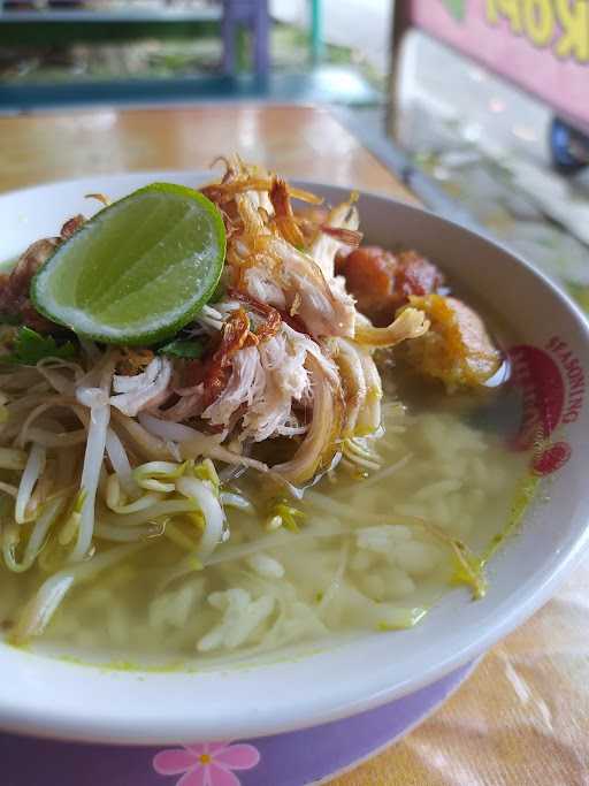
Prompt: For this image, determine the depth of the lime wedge at pixel 135,266.
Options: 253 mm | 150 mm
Response: 253 mm

Prompt: For this image, determine the depth of the surface at 155,355.
Options: 371 mm | 252 mm | 172 mm | 117 mm
Response: 252 mm

Prompt: For this image, determine the depth of the cilantro leaf at pixel 183,349.
Options: 151 mm | 254 mm | 53 mm | 90 mm
Response: 254 mm

Prompt: For this image, determine the depth of the surface at 327,410.
Options: 260 mm | 135 mm | 70 mm | 499 mm
Response: 260 mm

Prompt: For this image, determine the depth of the surface at 521,369.
Options: 298 mm | 562 mm
Response: 298 mm

Prompt: For this image, determine the depth of the surface at 468,241.
Options: 193 mm | 1009 mm | 335 mm | 581 mm
Response: 335 mm

